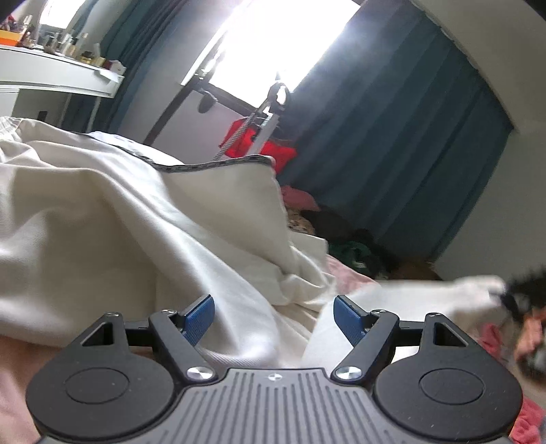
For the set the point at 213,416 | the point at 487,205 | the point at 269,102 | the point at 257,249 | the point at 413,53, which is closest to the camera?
the point at 213,416

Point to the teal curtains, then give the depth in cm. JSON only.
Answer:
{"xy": [392, 137], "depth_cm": 146.0}

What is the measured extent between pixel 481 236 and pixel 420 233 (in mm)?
552

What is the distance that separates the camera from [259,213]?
1.252 feet

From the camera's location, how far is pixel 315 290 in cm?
38.0

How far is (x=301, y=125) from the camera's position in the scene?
1443 millimetres

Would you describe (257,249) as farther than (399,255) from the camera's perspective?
No

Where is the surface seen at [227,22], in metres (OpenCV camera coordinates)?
(-0.342, -1.519, 1.295)

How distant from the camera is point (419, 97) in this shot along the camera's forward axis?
1.350m

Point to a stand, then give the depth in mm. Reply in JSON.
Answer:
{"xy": [261, 136], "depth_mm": 1054}

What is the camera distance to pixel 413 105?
137.5 centimetres

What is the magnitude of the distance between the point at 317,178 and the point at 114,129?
1455mm

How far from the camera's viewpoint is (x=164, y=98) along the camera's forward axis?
143.8cm

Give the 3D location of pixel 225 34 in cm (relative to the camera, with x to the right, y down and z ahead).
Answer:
(-35.5, -143.8, 135.7)

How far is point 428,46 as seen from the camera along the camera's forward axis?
1.194 metres

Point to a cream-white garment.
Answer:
(119,222)

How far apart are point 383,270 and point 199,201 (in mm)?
1299

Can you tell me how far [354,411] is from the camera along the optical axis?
1.76 inches

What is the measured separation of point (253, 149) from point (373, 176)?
0.902 metres

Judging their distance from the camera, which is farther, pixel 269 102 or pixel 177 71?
pixel 177 71
